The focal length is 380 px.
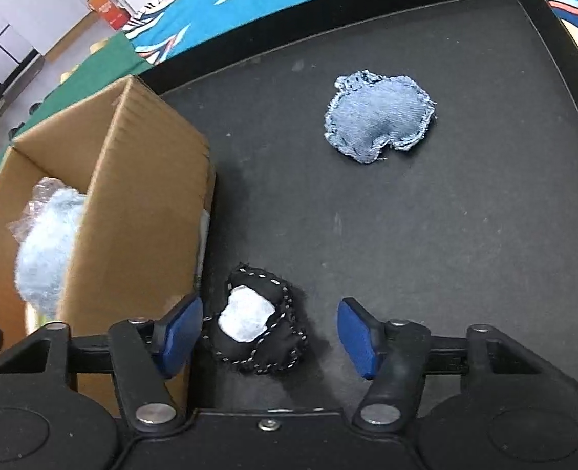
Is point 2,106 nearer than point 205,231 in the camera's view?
No

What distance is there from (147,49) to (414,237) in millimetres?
428

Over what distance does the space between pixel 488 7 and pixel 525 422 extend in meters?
0.281

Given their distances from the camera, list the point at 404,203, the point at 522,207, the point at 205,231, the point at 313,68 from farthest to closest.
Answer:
the point at 313,68 > the point at 205,231 > the point at 404,203 > the point at 522,207

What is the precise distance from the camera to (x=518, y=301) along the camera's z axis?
0.507 feet

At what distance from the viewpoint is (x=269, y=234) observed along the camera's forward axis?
0.228m

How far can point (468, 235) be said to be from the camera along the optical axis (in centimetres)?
17.7

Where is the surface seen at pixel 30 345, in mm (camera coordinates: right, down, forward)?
(-62, 28, 75)

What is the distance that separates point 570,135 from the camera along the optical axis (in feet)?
0.547

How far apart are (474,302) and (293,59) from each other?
0.732ft

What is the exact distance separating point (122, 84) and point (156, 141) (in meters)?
0.046

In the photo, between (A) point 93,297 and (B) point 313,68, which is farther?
(B) point 313,68

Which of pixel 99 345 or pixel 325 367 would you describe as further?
pixel 325 367

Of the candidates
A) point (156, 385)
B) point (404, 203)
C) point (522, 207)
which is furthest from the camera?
point (404, 203)

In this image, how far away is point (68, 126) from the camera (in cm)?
22.8

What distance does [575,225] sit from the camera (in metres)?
0.153

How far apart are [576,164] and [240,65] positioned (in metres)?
0.271

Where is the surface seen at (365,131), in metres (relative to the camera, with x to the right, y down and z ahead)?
(0.044, -0.058, 0.208)

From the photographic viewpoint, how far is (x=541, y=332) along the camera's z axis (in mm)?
144

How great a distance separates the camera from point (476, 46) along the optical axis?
0.212 meters

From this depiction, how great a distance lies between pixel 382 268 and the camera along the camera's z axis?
0.191 meters

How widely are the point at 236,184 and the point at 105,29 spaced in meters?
2.254

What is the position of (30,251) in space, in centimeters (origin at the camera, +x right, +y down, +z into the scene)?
(-15.3, 1.2, 19.0)
